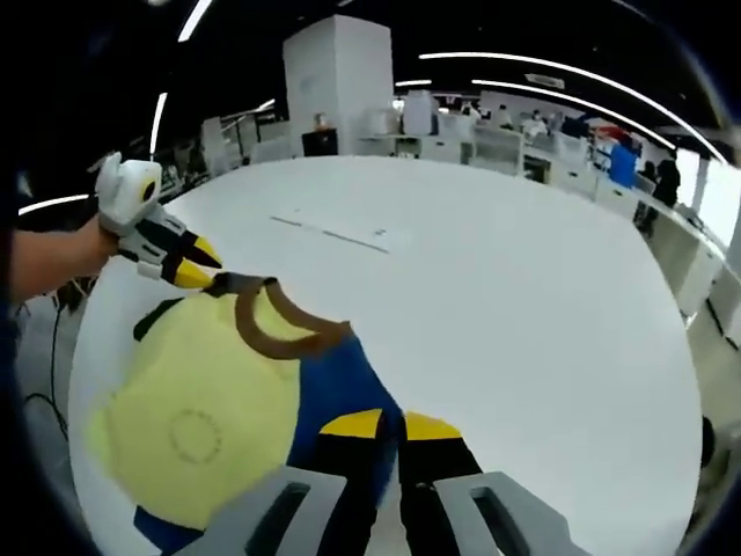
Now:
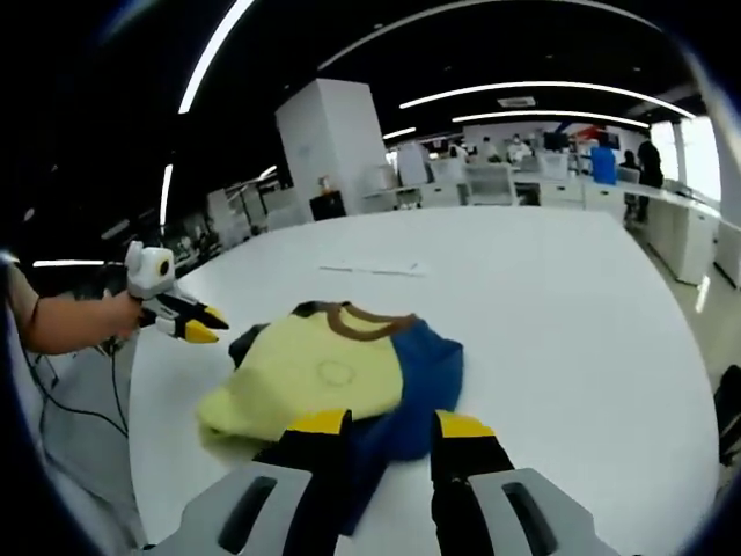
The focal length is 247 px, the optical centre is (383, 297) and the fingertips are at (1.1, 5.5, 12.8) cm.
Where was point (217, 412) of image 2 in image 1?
[96, 424]
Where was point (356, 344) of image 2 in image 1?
[257, 360]
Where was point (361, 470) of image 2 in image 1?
out of view
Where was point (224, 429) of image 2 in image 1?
[103, 446]
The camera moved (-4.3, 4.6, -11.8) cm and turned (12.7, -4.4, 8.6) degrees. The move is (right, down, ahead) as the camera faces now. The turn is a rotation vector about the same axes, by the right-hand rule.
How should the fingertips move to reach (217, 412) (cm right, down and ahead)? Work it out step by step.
Match in image 1: (96, 424)
Lens distortion: too large to triangulate
Estimated depth ~ 16.5 cm
Right of the camera ~ -14.8 cm
Down from the camera ~ 10.3 cm
From the fingertips = (right, down, depth) - fingertips = (-14.8, 10.3, 16.5) - (1.1, 5.5, 12.8) = (-15.9, 4.8, 3.7) cm
Between the fingers? no
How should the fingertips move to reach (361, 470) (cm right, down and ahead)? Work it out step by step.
Match in image 1: out of view, so can't triangulate
Estimated depth ~ 13.7 cm
Right of the camera ~ -1.5 cm
Down from the camera ~ 11.8 cm
From the fingertips = (right, down, depth) - fingertips = (-1.5, 11.8, 13.7) - (1.1, 5.5, 12.8) = (-2.6, 6.3, 0.9) cm
Between the fingers? no
